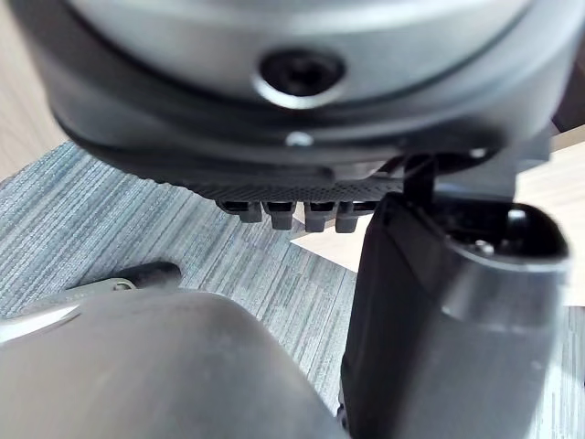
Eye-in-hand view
What's the 3D distance pixel [321, 294] to pixel [161, 26]? 68.9 cm.
How far is pixel [141, 316] to pixel [302, 400]? 7.6 cm.
how far is pixel [224, 176] from pixel [239, 20] in real life 3.0 cm.
Give me the range from the camera to pixel [141, 316]. 11.3 cm.
